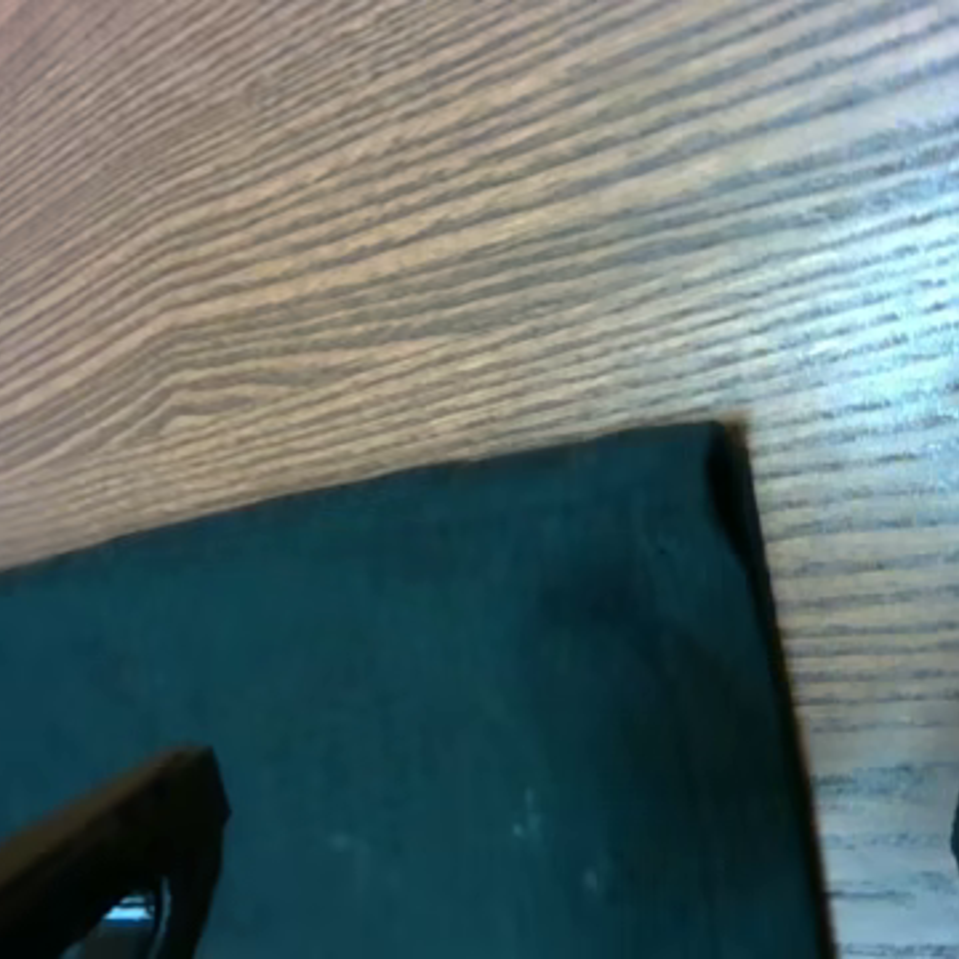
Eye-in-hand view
| L/R of the fabric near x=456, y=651 w.r.t. gripper | Left. |
| the fabric forward distance from tips along the gripper's pointing direction | 6.4 centimeters. |
